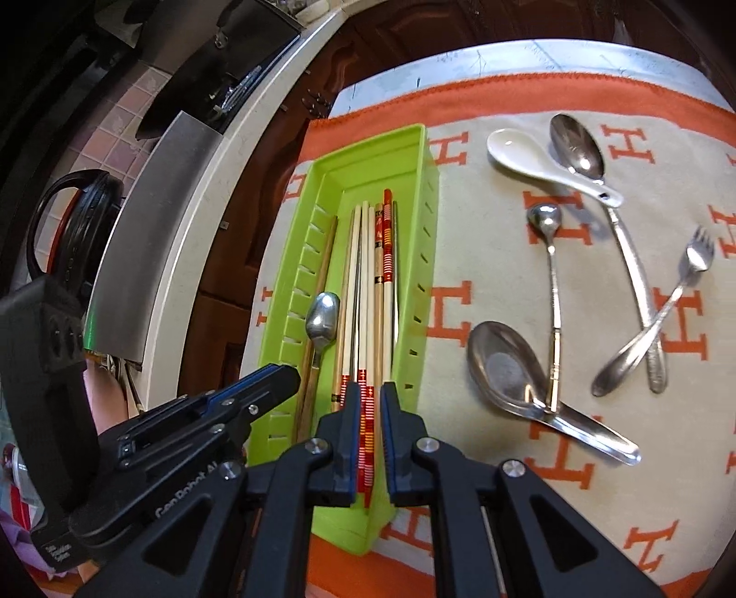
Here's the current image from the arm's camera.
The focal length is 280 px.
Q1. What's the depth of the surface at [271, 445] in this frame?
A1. ~8 inches

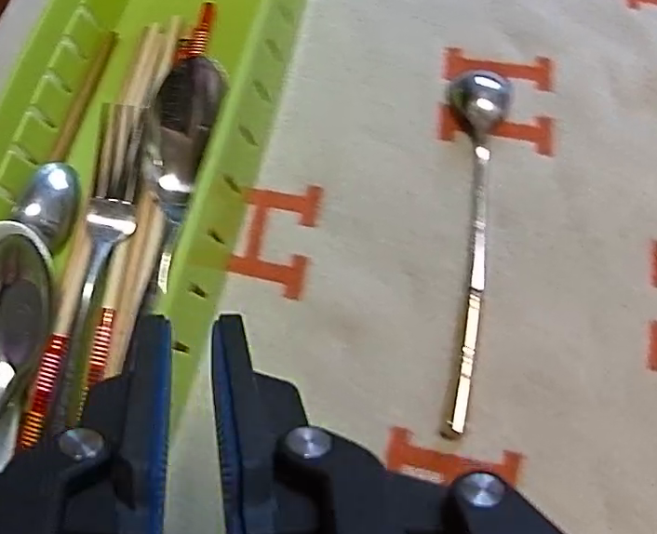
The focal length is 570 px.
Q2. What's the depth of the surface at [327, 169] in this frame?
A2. ~8 inches

